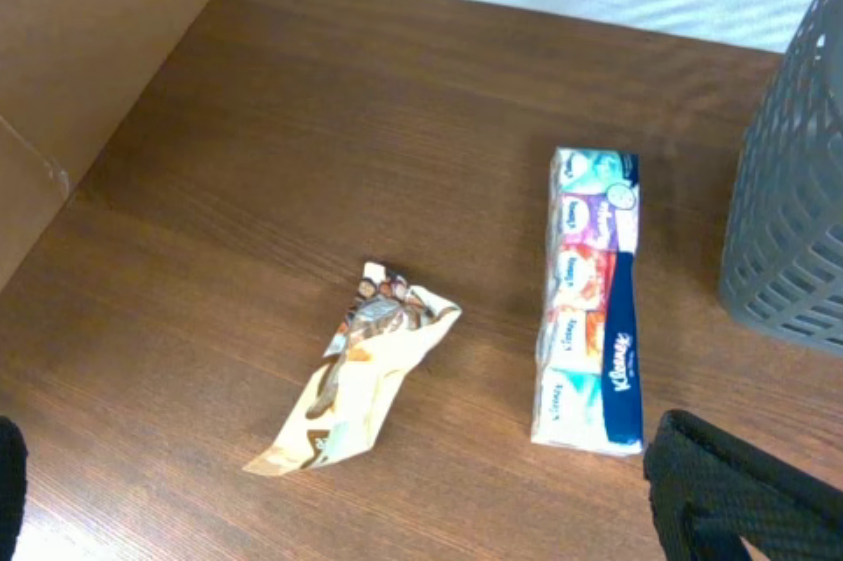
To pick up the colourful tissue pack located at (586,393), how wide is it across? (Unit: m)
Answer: roughly 0.067 m
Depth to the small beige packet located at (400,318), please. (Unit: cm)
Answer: 48.1 cm or so.
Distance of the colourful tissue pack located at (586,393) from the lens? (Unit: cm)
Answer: About 43.1 cm from the camera.
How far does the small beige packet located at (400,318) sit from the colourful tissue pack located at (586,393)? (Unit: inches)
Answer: approx 6.1 in
